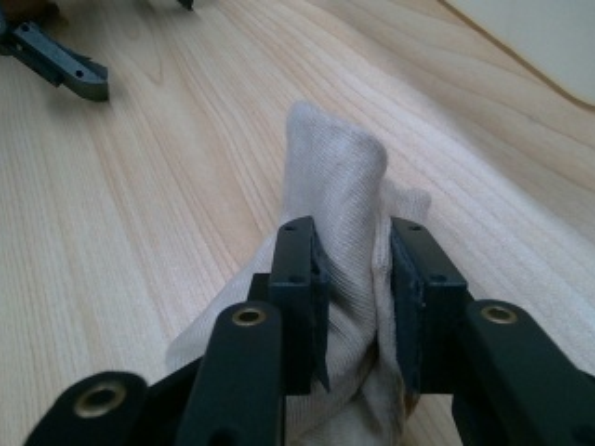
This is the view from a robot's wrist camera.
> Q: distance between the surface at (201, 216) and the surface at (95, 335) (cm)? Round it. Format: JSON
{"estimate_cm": 6}
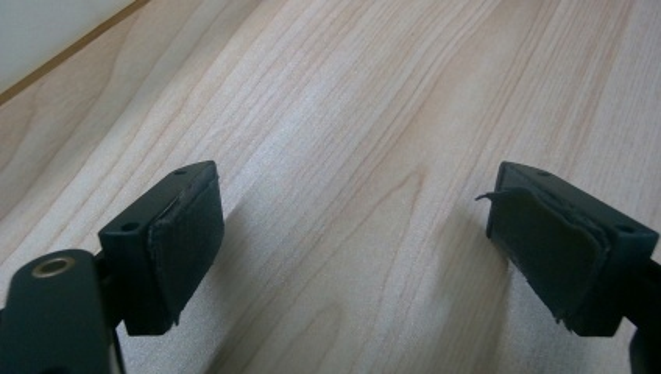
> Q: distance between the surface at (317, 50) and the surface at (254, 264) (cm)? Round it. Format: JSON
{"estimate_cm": 8}
